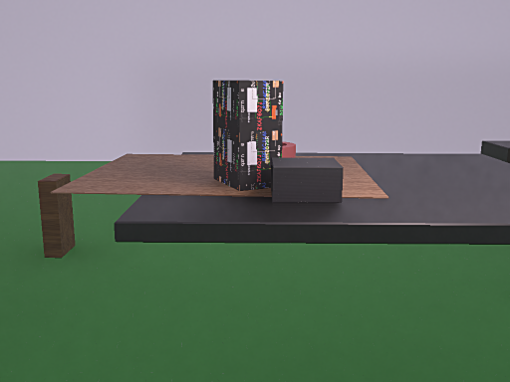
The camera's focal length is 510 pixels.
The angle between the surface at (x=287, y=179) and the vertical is 0 degrees.
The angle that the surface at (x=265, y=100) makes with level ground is 90 degrees.
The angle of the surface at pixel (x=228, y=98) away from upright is 0 degrees.
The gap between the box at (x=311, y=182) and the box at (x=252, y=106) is 12 mm.
